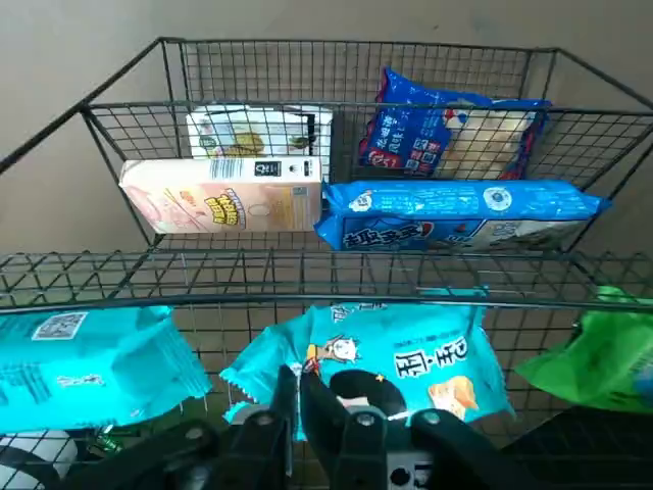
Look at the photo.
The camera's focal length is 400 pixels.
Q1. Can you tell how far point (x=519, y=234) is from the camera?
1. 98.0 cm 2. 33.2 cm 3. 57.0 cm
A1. 2

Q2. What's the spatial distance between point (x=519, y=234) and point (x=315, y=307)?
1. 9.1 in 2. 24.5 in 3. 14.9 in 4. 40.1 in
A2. 1

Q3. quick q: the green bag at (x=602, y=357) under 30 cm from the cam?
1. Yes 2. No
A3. 1

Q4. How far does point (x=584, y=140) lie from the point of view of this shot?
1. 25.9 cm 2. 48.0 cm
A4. 2

